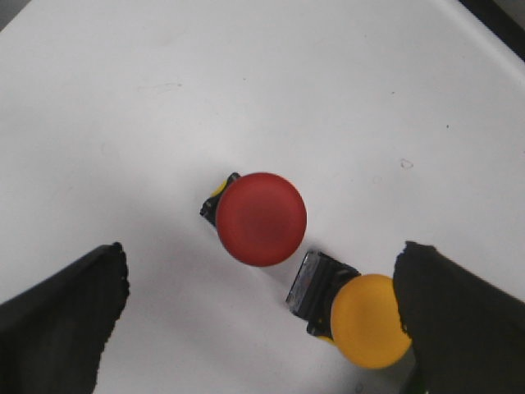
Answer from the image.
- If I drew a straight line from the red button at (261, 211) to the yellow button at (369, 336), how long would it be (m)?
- around 0.070 meters
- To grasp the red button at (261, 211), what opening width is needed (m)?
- around 0.038 meters
